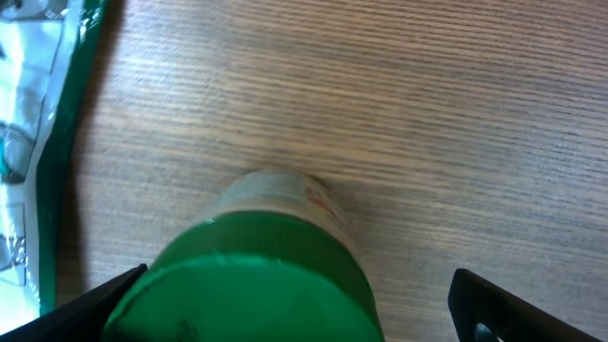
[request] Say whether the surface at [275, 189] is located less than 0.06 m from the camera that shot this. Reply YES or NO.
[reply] NO.
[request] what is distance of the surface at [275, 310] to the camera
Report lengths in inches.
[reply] 2.4
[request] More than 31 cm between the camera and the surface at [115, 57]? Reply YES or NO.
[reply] NO.
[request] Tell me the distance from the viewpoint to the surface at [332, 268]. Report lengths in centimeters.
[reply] 6.7
